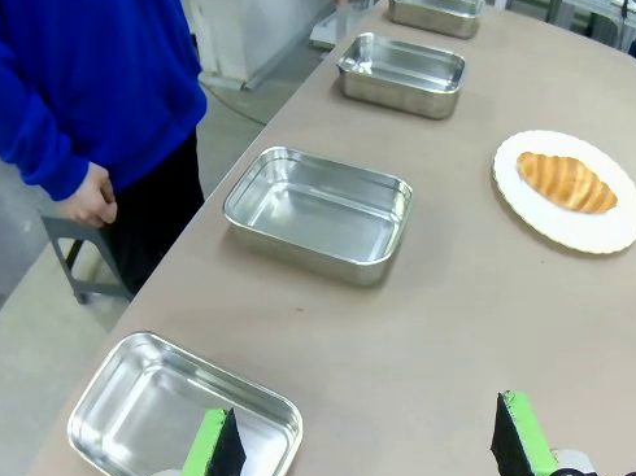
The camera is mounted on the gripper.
- Euclidean the surface at (217, 368)–the croissant at (566, 183): 465 mm.
- the surface at (488, 180) ↔ the surface at (543, 332) distance: 222 mm.
- measured depth of the croissant at (566, 183): 535 mm.
- depth of the surface at (417, 248): 518 mm.
- depth of the surface at (295, 30): 2437 mm.
- the surface at (486, 257) depth from viewpoint: 510 mm.
- measured depth of the surface at (488, 180): 586 mm.
